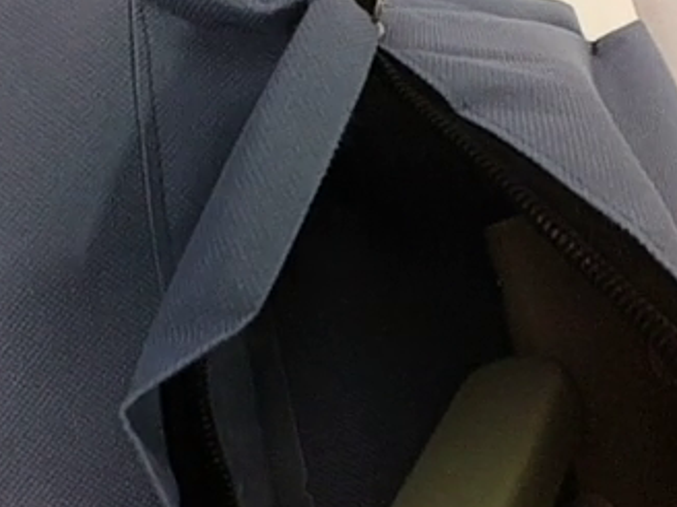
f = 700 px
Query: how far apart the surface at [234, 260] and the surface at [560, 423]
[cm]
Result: Approx. 8.2 cm
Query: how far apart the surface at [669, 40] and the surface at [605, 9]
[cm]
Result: Approx. 9.7 cm
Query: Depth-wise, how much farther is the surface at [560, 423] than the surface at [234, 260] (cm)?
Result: Approx. 3.1 cm
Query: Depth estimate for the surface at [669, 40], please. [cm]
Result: Approx. 55.0 cm
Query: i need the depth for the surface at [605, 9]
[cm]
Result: Approx. 49.8 cm
